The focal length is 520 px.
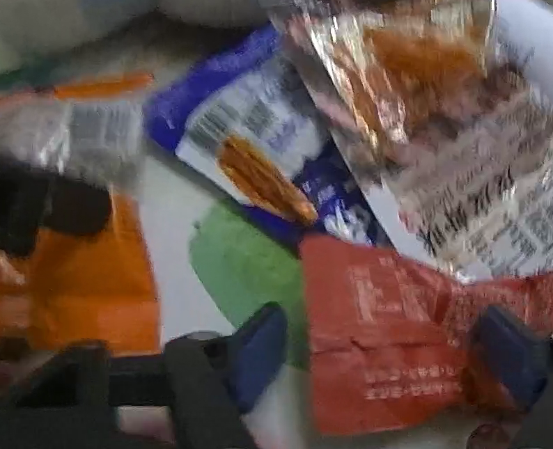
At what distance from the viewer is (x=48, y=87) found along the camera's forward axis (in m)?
0.25

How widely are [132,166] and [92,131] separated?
21mm

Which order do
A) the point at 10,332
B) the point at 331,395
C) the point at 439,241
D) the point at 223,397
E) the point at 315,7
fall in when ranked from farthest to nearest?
the point at 315,7
the point at 439,241
the point at 10,332
the point at 331,395
the point at 223,397

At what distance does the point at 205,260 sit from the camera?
0.630 ft

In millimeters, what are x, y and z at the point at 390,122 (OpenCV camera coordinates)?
(44, -40, 195)

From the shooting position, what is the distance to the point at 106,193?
16.9 cm

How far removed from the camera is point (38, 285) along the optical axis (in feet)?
0.56

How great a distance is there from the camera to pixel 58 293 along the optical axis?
0.17 m

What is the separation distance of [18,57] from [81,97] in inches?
4.02

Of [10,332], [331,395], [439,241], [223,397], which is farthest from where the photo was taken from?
[439,241]

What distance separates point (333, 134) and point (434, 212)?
0.160 ft

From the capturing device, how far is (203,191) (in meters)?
0.21

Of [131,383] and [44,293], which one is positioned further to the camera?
[44,293]

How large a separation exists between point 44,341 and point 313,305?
9.5 cm

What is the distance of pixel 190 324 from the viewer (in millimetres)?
176

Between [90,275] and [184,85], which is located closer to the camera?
[90,275]

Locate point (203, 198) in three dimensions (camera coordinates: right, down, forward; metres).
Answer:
(-0.030, -0.010, 0.209)

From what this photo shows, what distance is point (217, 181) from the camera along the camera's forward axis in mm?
205

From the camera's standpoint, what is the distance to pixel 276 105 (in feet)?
0.68

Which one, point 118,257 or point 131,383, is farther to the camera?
point 118,257

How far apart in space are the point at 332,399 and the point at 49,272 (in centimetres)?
10.7

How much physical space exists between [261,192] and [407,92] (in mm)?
70

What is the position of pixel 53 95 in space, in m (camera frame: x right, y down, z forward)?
(-0.098, -0.053, 0.203)
